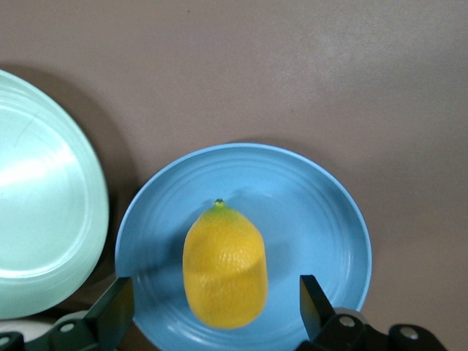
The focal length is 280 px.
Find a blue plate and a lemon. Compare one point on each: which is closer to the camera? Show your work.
Blue plate: at (308, 219), depth ≈ 21.9 cm
Lemon: at (223, 259), depth ≈ 17.7 cm
Comparison: 17.7 < 21.9
Closer to the camera: lemon
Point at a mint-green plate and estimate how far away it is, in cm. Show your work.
Position in the image: (54, 201)
Opposite edges: (54, 102), (54, 305)
Apparent span = 305 - 102 = 203 px
Actual span ≈ 16.3 cm
Depth = focal length * actual span / apparent span = 280 * 16.3 / 203 = 22.5 cm
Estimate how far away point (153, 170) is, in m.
0.227
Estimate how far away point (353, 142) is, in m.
0.219
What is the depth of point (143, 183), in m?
0.229
